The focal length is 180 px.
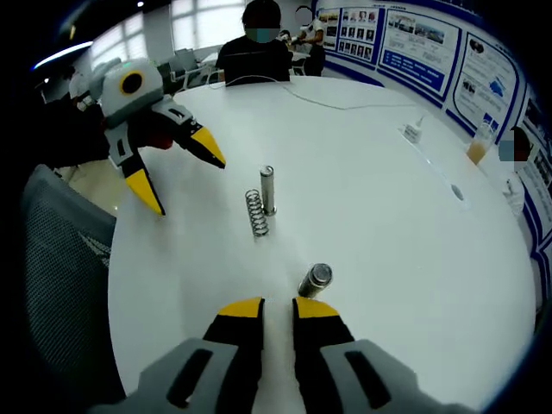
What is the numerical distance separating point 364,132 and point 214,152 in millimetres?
303

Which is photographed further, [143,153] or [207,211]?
[143,153]

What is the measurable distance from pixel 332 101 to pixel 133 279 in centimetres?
55.4

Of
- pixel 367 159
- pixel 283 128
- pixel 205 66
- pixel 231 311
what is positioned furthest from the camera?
pixel 205 66

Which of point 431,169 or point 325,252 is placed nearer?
point 325,252

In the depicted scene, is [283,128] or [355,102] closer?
[283,128]

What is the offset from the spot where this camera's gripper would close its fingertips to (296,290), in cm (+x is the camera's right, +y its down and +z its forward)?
(1.1, 0.5, 2.2)

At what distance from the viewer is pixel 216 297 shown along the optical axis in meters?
0.141

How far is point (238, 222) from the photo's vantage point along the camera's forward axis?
187 millimetres

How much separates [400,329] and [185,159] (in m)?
0.355

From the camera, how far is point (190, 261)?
0.159 meters

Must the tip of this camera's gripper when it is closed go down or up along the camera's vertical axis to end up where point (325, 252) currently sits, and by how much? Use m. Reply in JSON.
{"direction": "up", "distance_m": 0.024}

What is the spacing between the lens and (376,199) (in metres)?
0.211

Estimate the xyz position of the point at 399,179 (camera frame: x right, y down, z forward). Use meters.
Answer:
(0.190, -0.052, 0.238)

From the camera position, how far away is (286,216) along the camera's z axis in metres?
0.192

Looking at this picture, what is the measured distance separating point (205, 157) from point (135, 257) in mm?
139

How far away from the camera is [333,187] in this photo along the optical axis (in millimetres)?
220

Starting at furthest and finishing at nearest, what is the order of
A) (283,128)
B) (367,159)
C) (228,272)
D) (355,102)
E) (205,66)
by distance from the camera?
(205,66) → (355,102) → (283,128) → (367,159) → (228,272)

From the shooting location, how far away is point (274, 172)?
23.2cm

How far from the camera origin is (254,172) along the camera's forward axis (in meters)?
0.230

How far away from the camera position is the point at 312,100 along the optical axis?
1.324 ft

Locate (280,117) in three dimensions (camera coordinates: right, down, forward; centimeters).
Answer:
(0.3, -19.1, 32.9)

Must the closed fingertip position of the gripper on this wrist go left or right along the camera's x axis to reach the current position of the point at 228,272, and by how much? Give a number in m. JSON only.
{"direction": "left", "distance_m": 0.051}

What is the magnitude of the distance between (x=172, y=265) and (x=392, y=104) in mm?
773

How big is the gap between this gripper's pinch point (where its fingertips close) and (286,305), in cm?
2.2

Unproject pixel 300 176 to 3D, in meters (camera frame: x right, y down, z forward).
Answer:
(0.027, -0.047, 0.229)

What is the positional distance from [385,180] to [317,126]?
16.4 centimetres
